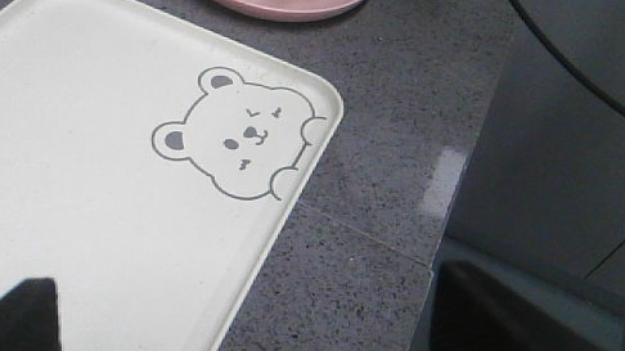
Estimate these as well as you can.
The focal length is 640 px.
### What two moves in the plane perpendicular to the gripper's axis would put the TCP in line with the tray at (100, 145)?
0.089 meters to the left, 0.080 meters down

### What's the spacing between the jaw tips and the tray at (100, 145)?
0.319 meters

